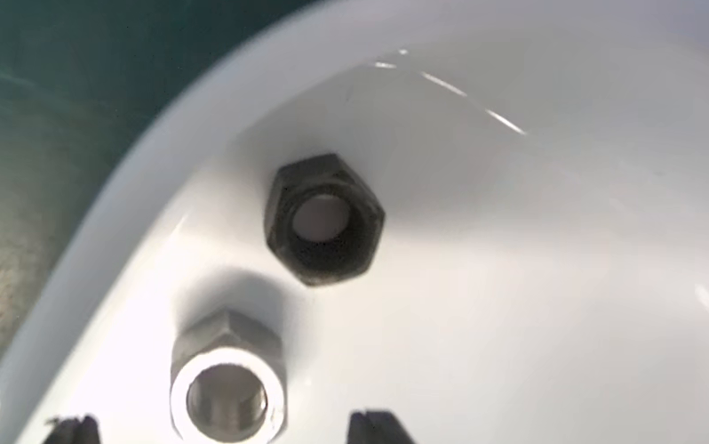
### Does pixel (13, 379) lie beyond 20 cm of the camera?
Nope.

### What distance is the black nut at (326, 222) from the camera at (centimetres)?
12.0

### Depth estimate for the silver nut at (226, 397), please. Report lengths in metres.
0.125

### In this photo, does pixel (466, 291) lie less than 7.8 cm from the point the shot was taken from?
Nope.

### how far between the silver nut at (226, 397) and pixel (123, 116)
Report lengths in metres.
0.058

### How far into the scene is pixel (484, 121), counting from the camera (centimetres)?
12.7

